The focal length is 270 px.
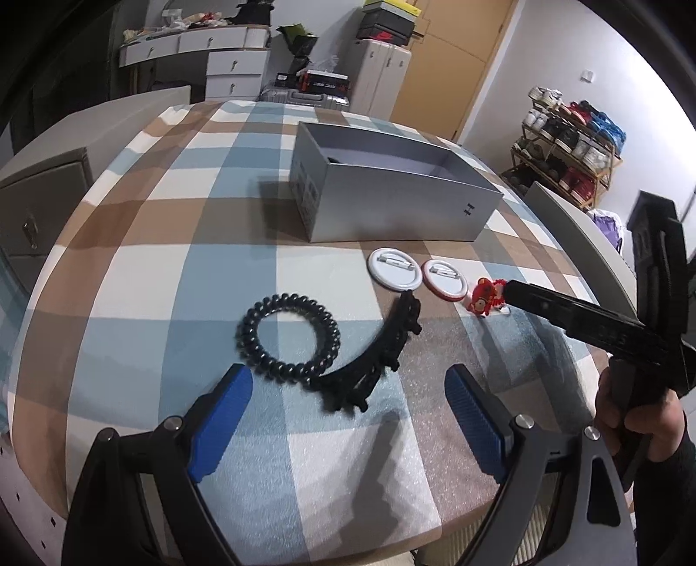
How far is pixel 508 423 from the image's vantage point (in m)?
0.067

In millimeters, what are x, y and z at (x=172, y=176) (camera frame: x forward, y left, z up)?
(209, 179, 124)

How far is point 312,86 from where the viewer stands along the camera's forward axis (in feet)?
3.411

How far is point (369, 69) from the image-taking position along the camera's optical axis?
1.116 meters

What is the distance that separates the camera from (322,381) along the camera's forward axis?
0.402 ft

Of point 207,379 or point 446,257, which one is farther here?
point 446,257

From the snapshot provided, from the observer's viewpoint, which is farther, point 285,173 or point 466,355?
point 285,173

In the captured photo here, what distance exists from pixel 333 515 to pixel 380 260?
0.542 ft

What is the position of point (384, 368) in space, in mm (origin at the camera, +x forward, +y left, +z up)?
(143, -20, -39)

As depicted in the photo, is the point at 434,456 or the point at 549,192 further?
the point at 549,192

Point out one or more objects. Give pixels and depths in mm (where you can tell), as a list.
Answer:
- open silver box (391,203): 185 mm
- black spiral hair tie (286,340)
- checked tablecloth (143,278): 135 mm

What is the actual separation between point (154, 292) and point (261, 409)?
9.7 centimetres

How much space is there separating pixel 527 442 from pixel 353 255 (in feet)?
0.536

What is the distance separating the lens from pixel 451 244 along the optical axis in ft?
0.797

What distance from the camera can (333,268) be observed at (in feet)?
0.595

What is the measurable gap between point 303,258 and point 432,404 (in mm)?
124

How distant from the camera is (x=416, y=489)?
10.4 cm

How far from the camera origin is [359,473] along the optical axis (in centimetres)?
10.4
